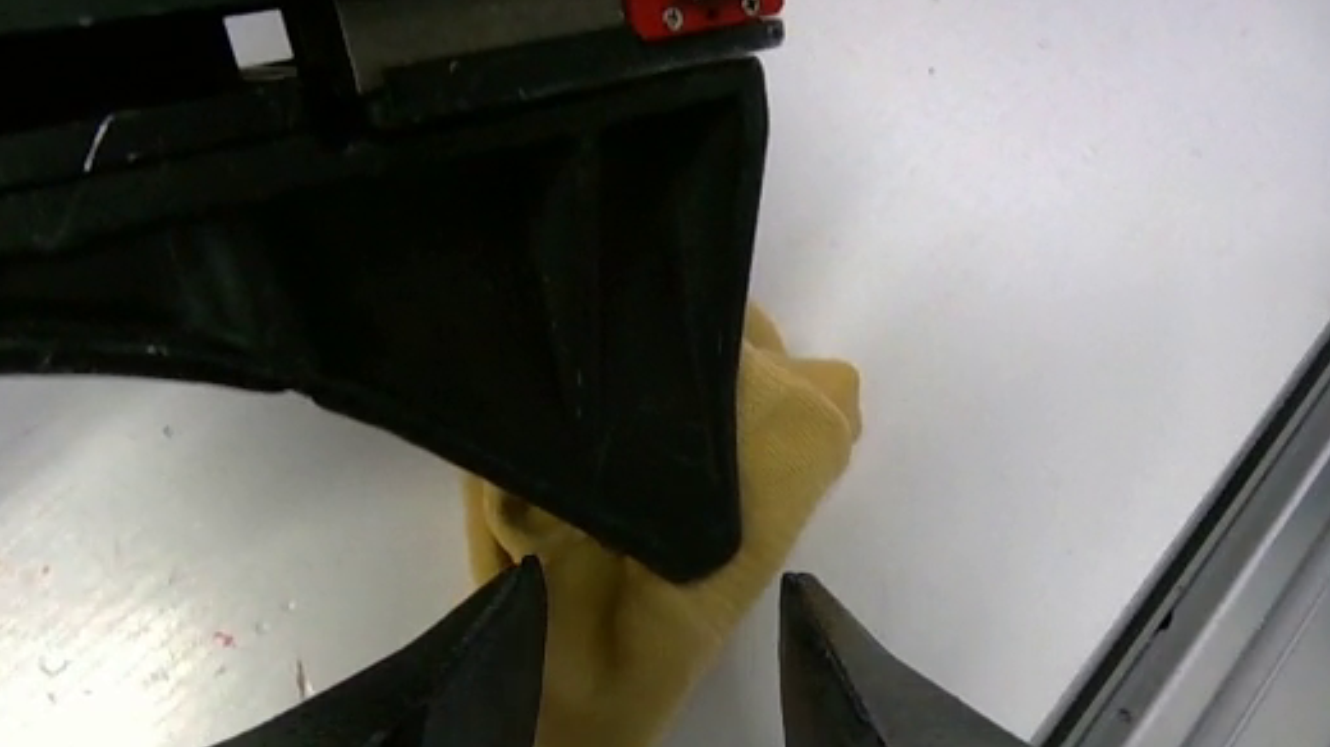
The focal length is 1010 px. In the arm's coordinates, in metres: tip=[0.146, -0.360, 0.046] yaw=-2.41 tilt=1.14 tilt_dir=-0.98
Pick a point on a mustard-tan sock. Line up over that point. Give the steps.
Mustard-tan sock: at (627, 681)
Spot straight below the gripper: (628, 605)
Gap right in the picture ≈ 0.001 m
Gap up in the picture ≈ -0.013 m
Picture right, in the arm's axes = (cos(yaw), sin(yaw)) = (cos(-2.41), sin(-2.41)) = (-0.744, -0.668)
Picture up, in the arm's axes = (-sin(yaw), cos(yaw)) = (0.668, -0.744)
Move = gap right × picture right + gap up × picture up = 0.001 × (-0.744, -0.668) + (-0.013) × (0.668, -0.744) = (-0.009, 0.009) m
Goal = tip + move = (0.146, -0.360) + (-0.009, 0.009) = (0.137, -0.351) m
Length of the move = √((-0.009)² + 0.009²) = 0.013 m
Lined up before the move (within 0.02 m)? 0.013 < 0.02, so yes
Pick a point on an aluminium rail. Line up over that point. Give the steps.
Aluminium rail: at (1328, 579)
Spot straight below the gripper: (628, 605)
Gap right in the picture ≈ 0.164 m
Gap up in the picture ≈ 0.012 m
Picture right, in the arm's axes = (cos(yaw), sin(yaw)) = (cos(-2.41), sin(-2.41)) = (-0.744, -0.668)
Picture up, in the arm's axes = (-sin(yaw), cos(yaw)) = (0.668, -0.744)
Move = gap right × picture right + gap up × picture up = 0.164 × (-0.744, -0.668) + 0.012 × (0.668, -0.744) = (-0.114, -0.118) m
Goal = tip + move = (0.146, -0.360) + (-0.114, -0.118) = (0.032, -0.478) m
Length of the move = √((-0.114)² + (-0.118)²) = 0.164 m
Lined up before the move (within 0.02 m)? 0.164 ≥ 0.02, so no
